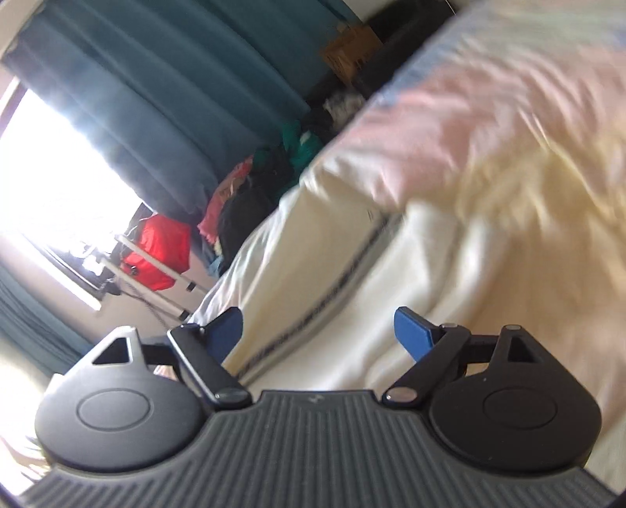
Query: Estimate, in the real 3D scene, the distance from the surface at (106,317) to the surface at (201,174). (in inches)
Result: 43.5in.
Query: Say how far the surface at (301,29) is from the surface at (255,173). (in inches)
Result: 37.5in.
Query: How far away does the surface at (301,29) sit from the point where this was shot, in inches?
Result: 50.0in.
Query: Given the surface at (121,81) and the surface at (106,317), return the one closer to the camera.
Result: The surface at (121,81).
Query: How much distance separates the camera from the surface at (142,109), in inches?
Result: 44.7in.
